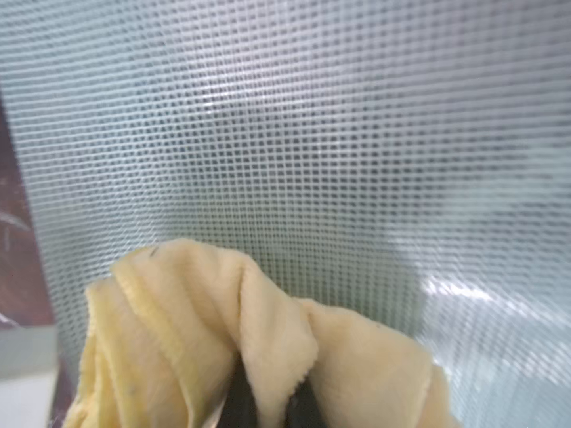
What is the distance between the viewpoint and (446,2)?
0.248 ft

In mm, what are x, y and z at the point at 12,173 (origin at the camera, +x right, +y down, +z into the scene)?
(-152, -21, 137)

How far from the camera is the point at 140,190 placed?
0.114 meters

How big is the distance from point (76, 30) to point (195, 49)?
53 mm

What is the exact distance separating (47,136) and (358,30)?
0.461 ft

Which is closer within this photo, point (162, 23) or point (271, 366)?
point (271, 366)

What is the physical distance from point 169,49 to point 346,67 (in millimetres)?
64

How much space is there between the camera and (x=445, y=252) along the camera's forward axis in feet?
0.317

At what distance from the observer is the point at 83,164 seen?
117mm

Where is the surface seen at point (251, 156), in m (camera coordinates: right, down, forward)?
(-0.013, -0.021, 0.101)

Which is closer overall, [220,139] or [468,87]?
[468,87]

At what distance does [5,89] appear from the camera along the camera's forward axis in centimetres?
11.7

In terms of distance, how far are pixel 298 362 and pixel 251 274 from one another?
2.6 cm

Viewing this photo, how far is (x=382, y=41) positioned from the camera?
8.1 cm

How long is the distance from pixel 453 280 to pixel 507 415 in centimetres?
5.9

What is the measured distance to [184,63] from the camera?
95 millimetres

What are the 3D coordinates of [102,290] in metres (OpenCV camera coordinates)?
(-0.055, 0.021, 0.077)

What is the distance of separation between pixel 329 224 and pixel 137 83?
3.58 inches

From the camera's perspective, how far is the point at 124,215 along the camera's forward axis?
120 millimetres

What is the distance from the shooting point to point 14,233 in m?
0.158
